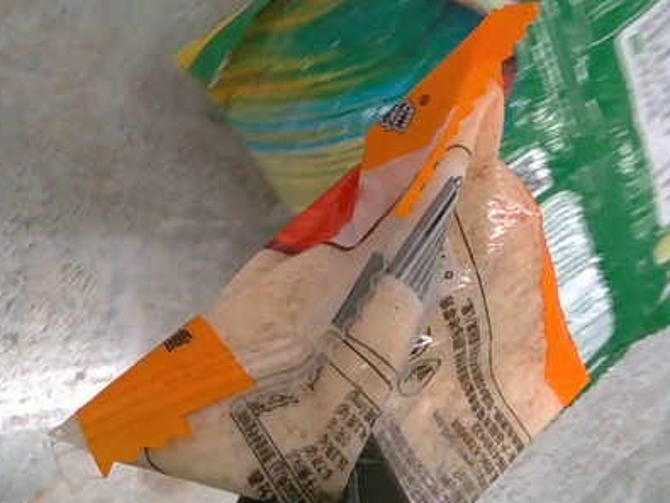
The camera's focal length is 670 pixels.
**Report the depth value at the spot at pixel <172, 304>. Tell me briefly.**
Looks like 15.2 centimeters.

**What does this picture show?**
A crumpled, partly clear packet with orange ends and pale food inside lies in front of a shiny green packet on a grey surface, with a bit of something dark at the bottom edge.

**I need to know which is nearer the camera, the spot at pixel <401, 110> or the spot at pixel <258, 205>. Tell me briefly.**
Looks like the spot at pixel <401, 110>.

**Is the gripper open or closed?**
Can't tell from this view

**What's the camera's distance to the small brownish packet at <348, 349>? Tell me briefly.**
The depth is 7.6 centimeters.

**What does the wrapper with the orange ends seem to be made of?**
Thin, partly clear plastic

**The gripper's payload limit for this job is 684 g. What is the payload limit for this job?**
684 g

**What is the distance between the camera and the green packet at <586, 78>? Tell me briefly.**
About 15.1 centimeters.

